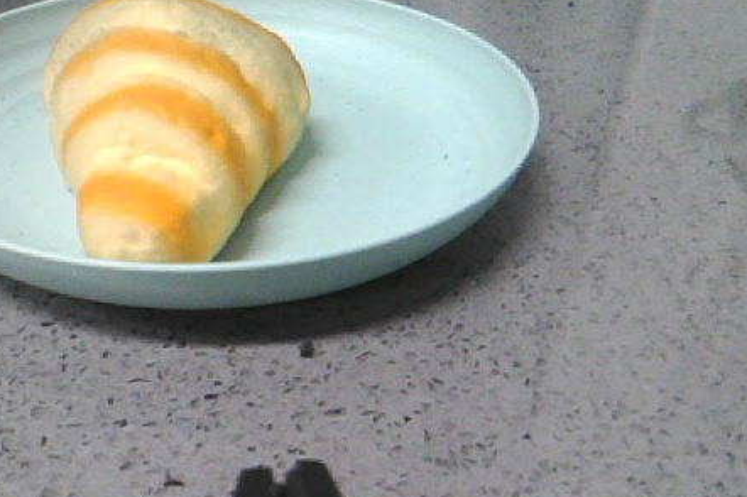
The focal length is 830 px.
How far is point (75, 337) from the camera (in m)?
0.21
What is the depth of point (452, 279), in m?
0.23
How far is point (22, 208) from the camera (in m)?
0.25
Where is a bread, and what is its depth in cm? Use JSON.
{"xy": [176, 100], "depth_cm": 21.8}
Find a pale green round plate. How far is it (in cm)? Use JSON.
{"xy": [425, 117], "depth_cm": 29.4}
